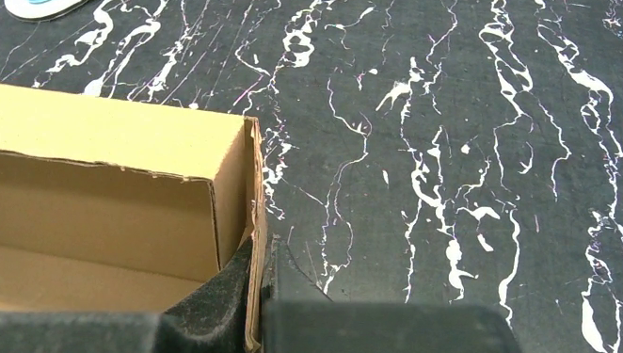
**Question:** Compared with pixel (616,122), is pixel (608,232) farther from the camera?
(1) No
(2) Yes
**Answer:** (1)

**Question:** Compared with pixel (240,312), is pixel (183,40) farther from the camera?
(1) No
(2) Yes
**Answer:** (2)

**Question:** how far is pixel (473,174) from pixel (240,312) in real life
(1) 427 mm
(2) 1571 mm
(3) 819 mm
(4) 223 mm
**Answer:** (4)

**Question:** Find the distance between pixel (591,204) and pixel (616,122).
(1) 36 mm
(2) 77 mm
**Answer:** (2)

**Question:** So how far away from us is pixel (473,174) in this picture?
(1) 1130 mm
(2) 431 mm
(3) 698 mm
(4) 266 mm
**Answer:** (4)

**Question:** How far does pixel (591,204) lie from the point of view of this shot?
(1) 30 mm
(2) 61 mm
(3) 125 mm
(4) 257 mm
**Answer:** (4)

